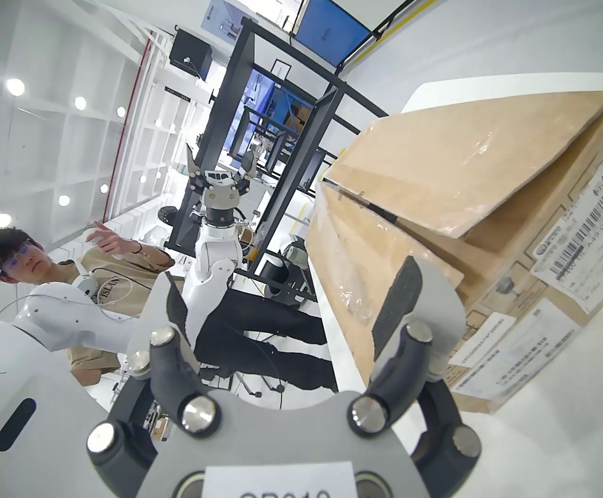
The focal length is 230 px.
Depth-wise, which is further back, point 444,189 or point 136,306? point 136,306
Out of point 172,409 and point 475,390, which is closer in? point 172,409
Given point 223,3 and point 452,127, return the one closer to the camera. point 452,127
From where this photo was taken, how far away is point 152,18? 266.4 cm
